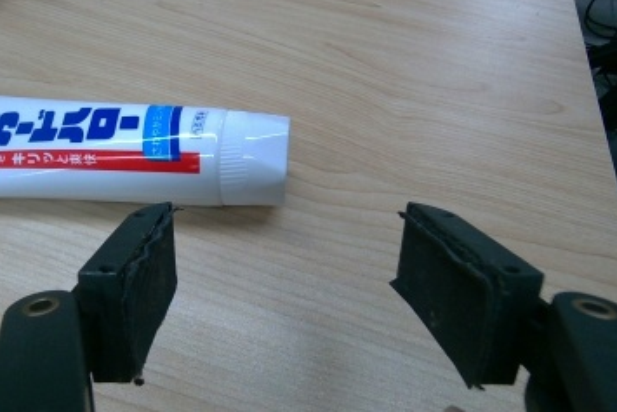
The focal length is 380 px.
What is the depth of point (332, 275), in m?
0.153
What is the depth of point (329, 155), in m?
0.186
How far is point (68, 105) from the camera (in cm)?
15.9
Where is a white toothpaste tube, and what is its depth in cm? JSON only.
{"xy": [44, 148], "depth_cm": 14.7}
